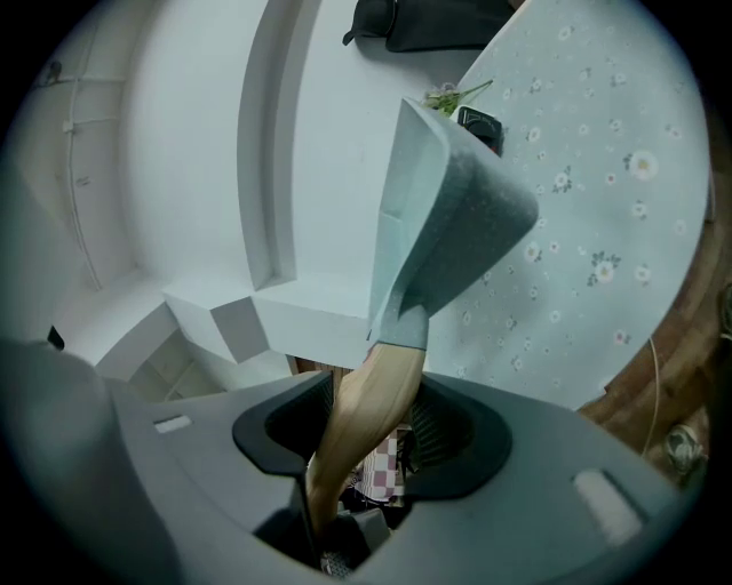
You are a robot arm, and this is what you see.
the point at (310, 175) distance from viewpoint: 0.565 meters
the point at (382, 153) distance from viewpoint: 0.505 meters
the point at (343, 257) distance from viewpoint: 0.738 meters
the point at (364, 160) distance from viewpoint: 0.524 meters
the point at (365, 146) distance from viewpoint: 0.497 meters
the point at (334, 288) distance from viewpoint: 0.798 meters
